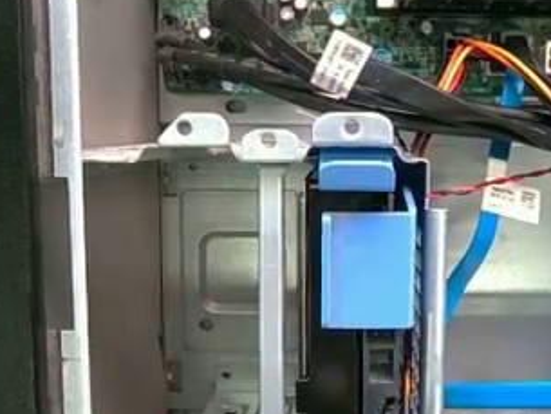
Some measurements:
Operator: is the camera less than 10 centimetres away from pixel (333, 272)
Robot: no
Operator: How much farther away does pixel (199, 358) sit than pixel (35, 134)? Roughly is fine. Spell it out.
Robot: seventeen centimetres
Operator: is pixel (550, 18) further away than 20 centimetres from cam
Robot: yes
